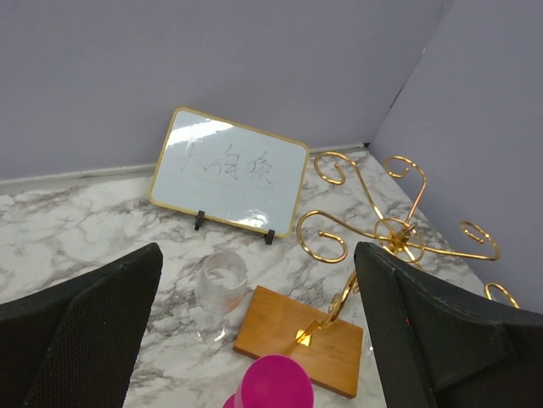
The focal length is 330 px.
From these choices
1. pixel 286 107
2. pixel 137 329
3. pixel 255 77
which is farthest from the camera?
pixel 286 107

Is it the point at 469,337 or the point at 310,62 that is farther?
the point at 310,62

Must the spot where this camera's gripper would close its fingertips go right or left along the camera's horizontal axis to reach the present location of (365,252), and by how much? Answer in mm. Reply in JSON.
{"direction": "right", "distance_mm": 44}

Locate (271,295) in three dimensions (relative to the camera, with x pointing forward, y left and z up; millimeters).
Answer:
(601, 6, -157)

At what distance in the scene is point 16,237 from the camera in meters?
0.562

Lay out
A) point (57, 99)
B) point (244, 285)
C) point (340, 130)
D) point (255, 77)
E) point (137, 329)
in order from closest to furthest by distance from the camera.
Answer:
point (137, 329) → point (244, 285) → point (57, 99) → point (255, 77) → point (340, 130)

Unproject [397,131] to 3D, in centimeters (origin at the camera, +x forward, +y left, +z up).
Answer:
(100.7, -37.3, 23.4)

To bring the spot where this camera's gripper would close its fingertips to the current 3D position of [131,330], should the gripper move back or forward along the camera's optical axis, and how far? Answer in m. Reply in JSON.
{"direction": "back", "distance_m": 0.033}

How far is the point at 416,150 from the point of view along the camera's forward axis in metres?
0.961

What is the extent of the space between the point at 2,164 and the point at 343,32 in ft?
2.403

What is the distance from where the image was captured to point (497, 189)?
2.574ft

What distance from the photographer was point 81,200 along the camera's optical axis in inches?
25.43

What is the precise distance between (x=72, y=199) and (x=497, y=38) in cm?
95.9

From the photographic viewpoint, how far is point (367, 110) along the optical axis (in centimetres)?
96.9

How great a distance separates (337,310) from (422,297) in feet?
1.248

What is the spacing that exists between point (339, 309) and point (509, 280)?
23.61 inches

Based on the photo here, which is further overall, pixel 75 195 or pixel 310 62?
pixel 310 62

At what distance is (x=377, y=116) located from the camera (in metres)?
1.016

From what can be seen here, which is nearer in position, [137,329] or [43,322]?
[43,322]

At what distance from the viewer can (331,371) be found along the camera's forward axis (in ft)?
1.770

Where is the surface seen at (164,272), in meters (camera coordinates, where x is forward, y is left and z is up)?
(0.595, 0.198, -0.114)

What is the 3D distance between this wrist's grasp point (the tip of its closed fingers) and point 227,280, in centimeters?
32.0

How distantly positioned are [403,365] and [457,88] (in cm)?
90.6

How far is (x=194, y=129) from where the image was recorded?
690mm

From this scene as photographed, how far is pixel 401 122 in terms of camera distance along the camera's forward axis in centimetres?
98.8

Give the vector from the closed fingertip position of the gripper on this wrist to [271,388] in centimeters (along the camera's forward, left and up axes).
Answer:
(23.3, -0.4, -18.9)

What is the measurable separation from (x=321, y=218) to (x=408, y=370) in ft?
2.309
